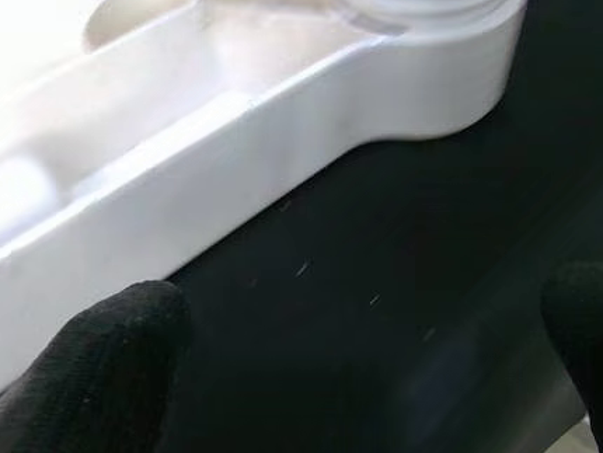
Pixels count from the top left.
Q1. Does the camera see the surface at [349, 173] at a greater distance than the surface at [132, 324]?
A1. yes

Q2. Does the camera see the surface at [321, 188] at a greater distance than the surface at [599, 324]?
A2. yes

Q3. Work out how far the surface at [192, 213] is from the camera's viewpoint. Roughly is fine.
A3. 145 millimetres

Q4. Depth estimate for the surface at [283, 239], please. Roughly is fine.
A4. 151 millimetres

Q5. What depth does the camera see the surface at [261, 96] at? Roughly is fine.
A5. 143 millimetres

